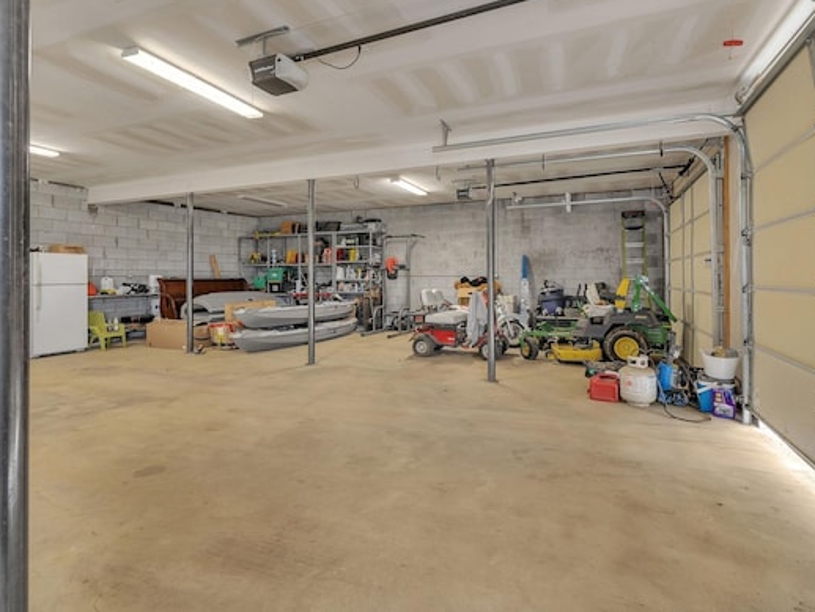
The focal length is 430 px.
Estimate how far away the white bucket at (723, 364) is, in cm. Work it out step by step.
Endpoints: (702, 363), (739, 363)
Real span ≈ 33.1 cm
Span in the image = 739 − 702 = 37 px
Depth = focal length × real span / span in the image = 430 × 33.1 / 37 = 384.7 cm
